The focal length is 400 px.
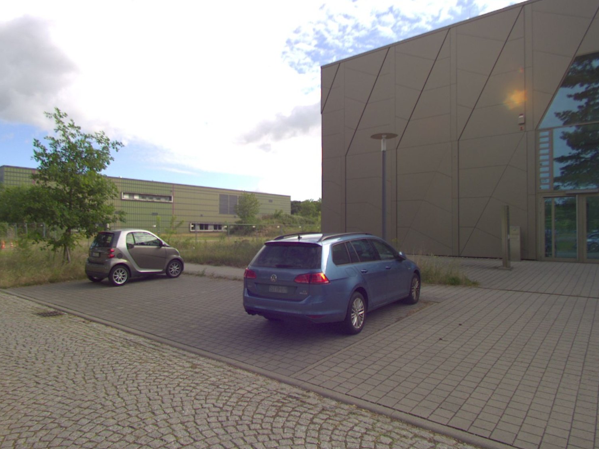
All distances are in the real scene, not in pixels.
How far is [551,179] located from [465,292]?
362 inches

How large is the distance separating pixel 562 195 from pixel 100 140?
55.2 feet

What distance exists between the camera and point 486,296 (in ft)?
29.0

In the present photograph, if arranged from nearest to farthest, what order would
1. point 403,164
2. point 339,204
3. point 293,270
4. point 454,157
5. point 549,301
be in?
point 293,270
point 549,301
point 454,157
point 403,164
point 339,204

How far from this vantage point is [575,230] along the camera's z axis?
15.5 metres

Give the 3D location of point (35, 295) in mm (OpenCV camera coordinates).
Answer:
(-6565, 1727, 9427)

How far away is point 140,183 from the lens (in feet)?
234

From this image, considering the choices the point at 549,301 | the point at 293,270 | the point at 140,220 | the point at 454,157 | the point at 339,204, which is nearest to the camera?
the point at 293,270

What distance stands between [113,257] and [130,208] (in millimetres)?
64196

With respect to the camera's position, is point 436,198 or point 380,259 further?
point 436,198

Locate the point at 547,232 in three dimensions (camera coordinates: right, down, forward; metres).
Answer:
(9.27, 0.27, 16.02)

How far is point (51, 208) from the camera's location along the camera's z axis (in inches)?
478

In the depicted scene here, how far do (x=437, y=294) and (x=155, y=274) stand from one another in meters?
7.73

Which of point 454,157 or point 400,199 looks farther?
point 400,199

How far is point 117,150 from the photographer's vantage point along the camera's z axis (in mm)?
13829

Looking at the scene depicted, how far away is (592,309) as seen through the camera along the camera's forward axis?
772 centimetres

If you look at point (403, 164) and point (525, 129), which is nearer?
point (525, 129)

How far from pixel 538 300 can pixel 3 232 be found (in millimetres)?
49977

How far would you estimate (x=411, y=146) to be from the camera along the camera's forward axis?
62.5 feet

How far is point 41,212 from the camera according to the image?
13.1m

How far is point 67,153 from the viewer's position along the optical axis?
43.5 ft

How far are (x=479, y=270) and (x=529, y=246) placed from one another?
4292 mm

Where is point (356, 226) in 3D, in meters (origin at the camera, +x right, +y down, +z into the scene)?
(2.83, 0.12, 20.60)
